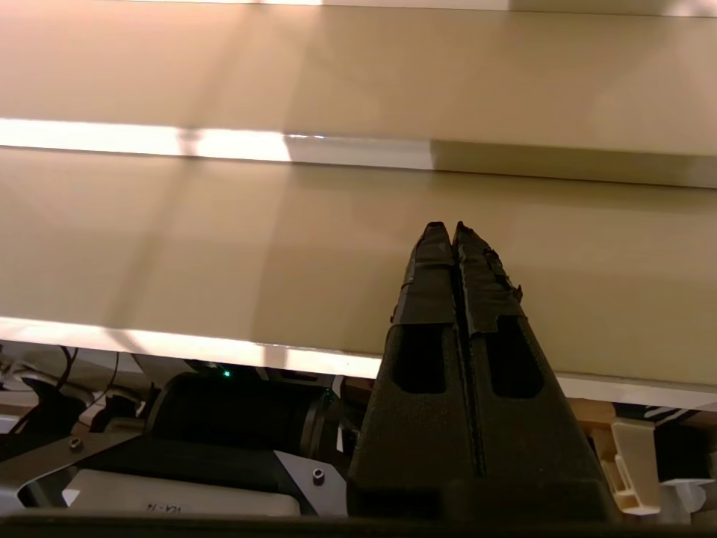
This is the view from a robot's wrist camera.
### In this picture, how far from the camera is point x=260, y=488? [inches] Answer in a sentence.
The depth of point x=260, y=488 is 20.0 in.

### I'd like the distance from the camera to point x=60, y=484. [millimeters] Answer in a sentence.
The range from the camera to point x=60, y=484 is 527 mm.

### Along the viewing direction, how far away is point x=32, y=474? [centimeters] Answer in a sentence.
The camera is separated from point x=32, y=474 by 51.7 cm.

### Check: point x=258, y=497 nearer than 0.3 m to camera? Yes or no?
No.

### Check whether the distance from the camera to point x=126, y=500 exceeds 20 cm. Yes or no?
Yes.

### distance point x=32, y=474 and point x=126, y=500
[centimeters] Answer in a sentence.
The segment joining point x=32, y=474 and point x=126, y=500 has a length of 10.5 cm.

